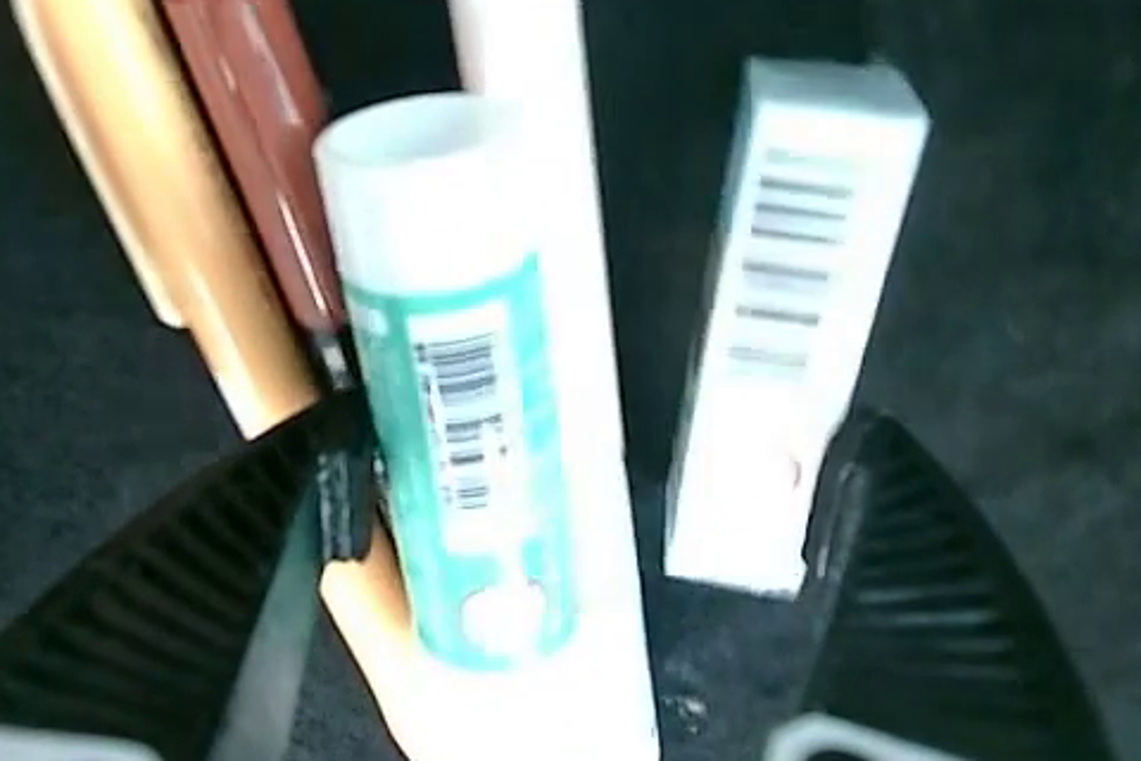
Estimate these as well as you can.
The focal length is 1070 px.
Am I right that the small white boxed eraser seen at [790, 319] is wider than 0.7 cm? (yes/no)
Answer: Yes
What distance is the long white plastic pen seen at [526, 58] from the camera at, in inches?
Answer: Roughly 4.3 in
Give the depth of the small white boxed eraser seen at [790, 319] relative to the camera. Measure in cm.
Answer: Roughly 11.7 cm
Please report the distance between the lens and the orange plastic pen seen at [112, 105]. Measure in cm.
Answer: Roughly 11.7 cm
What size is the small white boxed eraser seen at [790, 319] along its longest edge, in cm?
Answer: Roughly 6.6 cm
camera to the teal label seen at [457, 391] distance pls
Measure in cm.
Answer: Roughly 11.1 cm
